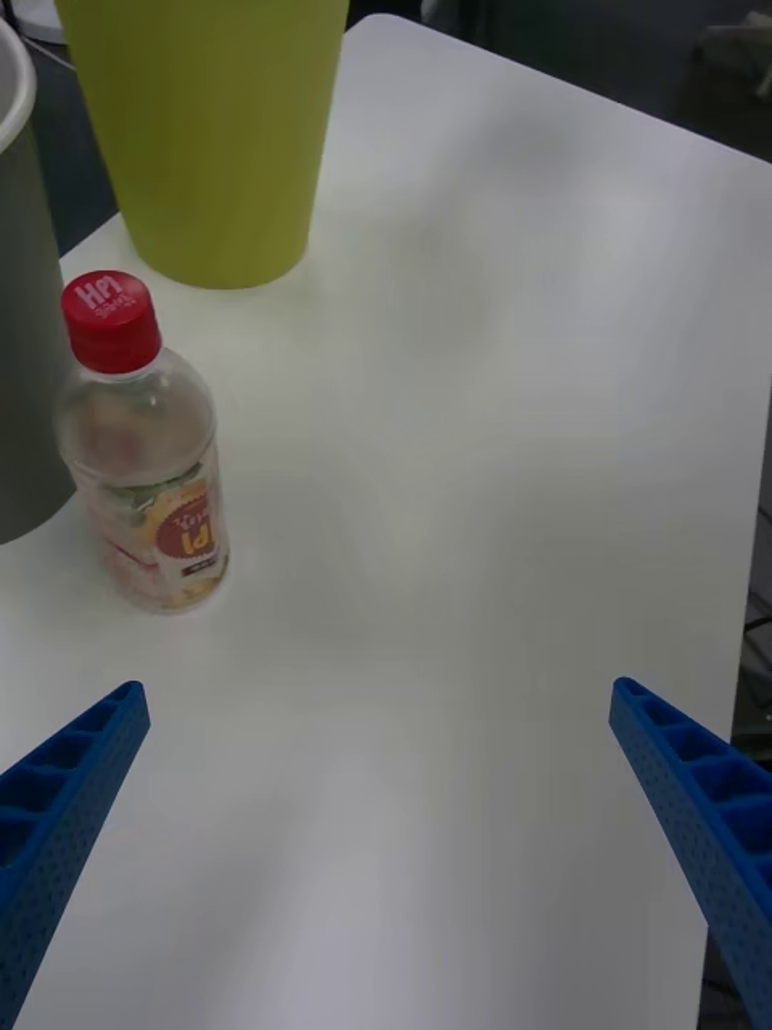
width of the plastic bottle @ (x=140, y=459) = 6.1 cm
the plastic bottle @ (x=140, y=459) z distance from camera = 25.5 cm
